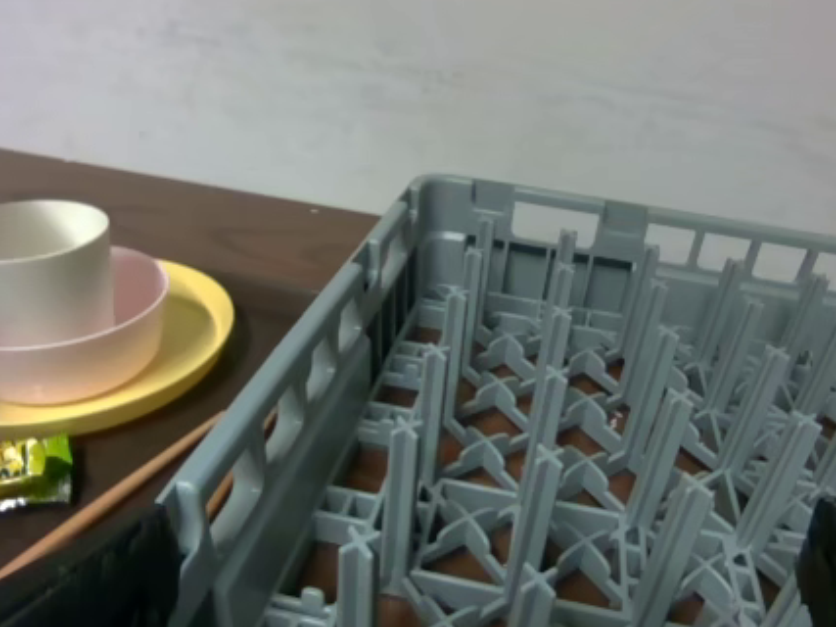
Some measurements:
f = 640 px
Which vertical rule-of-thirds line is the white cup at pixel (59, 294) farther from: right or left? right
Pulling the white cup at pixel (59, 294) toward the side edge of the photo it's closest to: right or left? left
